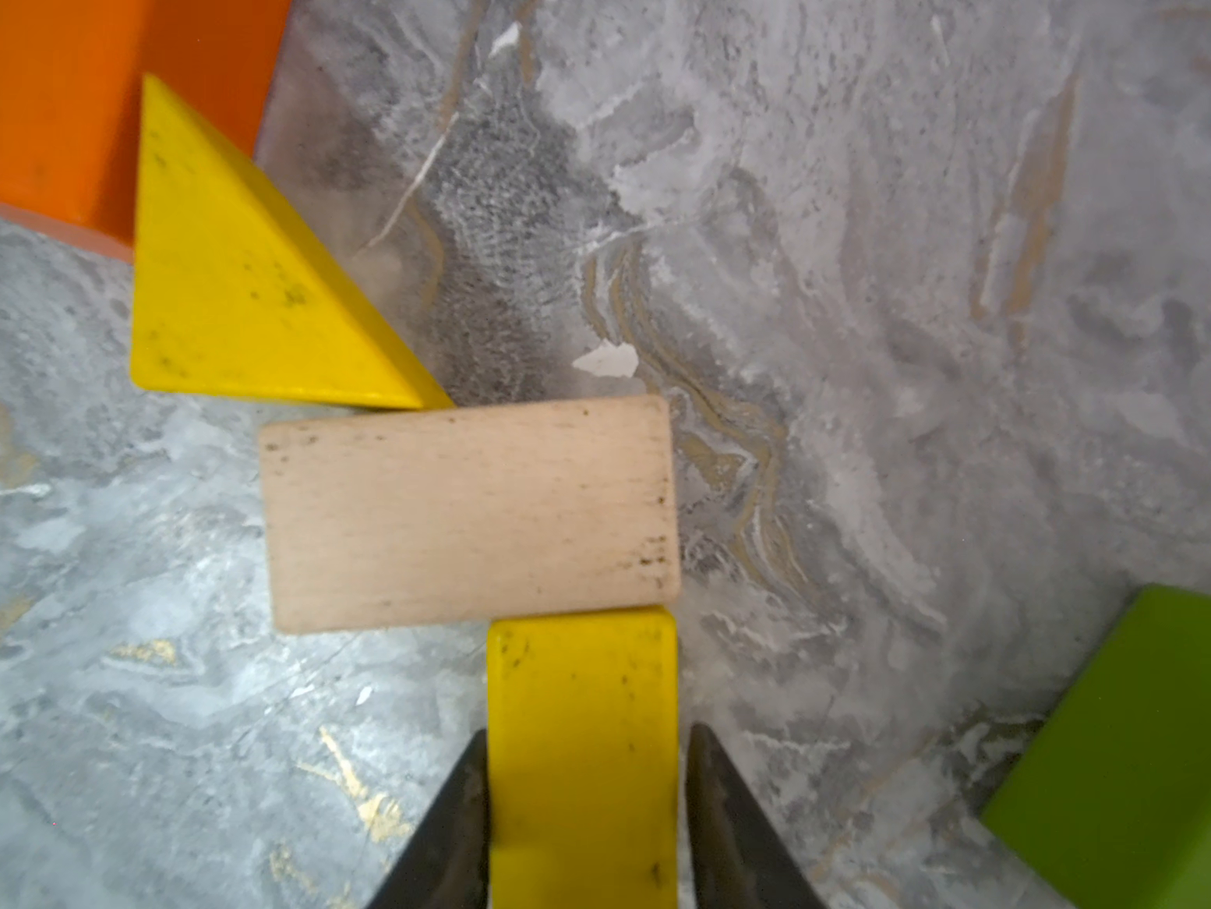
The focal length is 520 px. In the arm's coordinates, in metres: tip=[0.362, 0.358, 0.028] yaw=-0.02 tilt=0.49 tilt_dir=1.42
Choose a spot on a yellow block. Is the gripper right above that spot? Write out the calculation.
Yellow block: at (580, 690)
Going straight down, the gripper lands at: (599, 759)
Offset right in the image ≈ -0.004 m
Offset up in the image ≈ 0.019 m
Image right, in the arm's axes = (cos(yaw), sin(yaw)) = (cos(-0.02), sin(-0.02)) = (1.000, -0.020)
Image up, in the arm's axes = (-sin(yaw), cos(yaw)) = (0.020, 1.000)
Move = offset right × image right + offset up × image up = -0.004 × (1.000, -0.020) + 0.019 × (0.020, 1.000) = (-0.004, 0.019) m
New position = tip + move = (0.362, 0.358) + (-0.004, 0.019) = (0.358, 0.377) m
Length of the move = √((-0.004)² + 0.019²) = 0.019 m
Lined up (within 0.02 m)? 0.019 < 0.02, so yes
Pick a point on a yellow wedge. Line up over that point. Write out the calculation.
Yellow wedge: at (236, 302)
Going straight down, the gripper lands at: (599, 759)
Offset right in the image ≈ -0.052 m
Offset up in the image ≈ 0.071 m
Image right, in the arm's axes = (cos(yaw), sin(yaw)) = (cos(-0.02), sin(-0.02)) = (1.000, -0.020)
Image up, in the arm's axes = (-sin(yaw), cos(yaw)) = (0.020, 1.000)
Move = offset right × image right + offset up × image up = -0.052 × (1.000, -0.020) + 0.071 × (0.020, 1.000) = (-0.051, 0.072) m
New position = tip + move = (0.362, 0.358) + (-0.051, 0.072) = (0.311, 0.430) m
Length of the move = √((-0.051)² + 0.072²) = 0.088 m
Lined up before the move (within 0.02 m)? 0.088 ≥ 0.02, so no
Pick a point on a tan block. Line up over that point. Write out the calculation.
Tan block: at (471, 516)
Going straight down, the gripper lands at: (599, 759)
Offset right in the image ≈ -0.020 m
Offset up in the image ≈ 0.043 m
Image right, in the arm's axes = (cos(yaw), sin(yaw)) = (cos(-0.02), sin(-0.02)) = (1.000, -0.020)
Image up, in the arm's axes = (-sin(yaw), cos(yaw)) = (0.020, 1.000)
Move = offset right × image right + offset up × image up = -0.020 × (1.000, -0.020) + 0.043 × (0.020, 1.000) = (-0.019, 0.043) m
New position = tip + move = (0.362, 0.358) + (-0.019, 0.043) = (0.343, 0.401) m
Length of the move = √((-0.019)² + 0.043²) = 0.047 m
Lined up before the move (within 0.02 m)? 0.047 ≥ 0.02, so no
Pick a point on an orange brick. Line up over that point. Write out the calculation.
Orange brick: at (18, 99)
Going straight down, the gripper lands at: (599, 759)
Offset right in the image ≈ -0.081 m
Offset up in the image ≈ 0.095 m
Image right, in the arm's axes = (cos(yaw), sin(yaw)) = (cos(-0.02), sin(-0.02)) = (1.000, -0.020)
Image up, in the arm's axes = (-sin(yaw), cos(yaw)) = (0.020, 1.000)
Move = offset right × image right + offset up × image up = -0.081 × (1.000, -0.020) + 0.095 × (0.020, 1.000) = (-0.079, 0.097) m
New position = tip + move = (0.362, 0.358) + (-0.079, 0.097) = (0.283, 0.455) m
Length of the move = √((-0.079)² + 0.097²) = 0.125 m
Lined up before the move (within 0.02 m)? 0.125 ≥ 0.02, so no
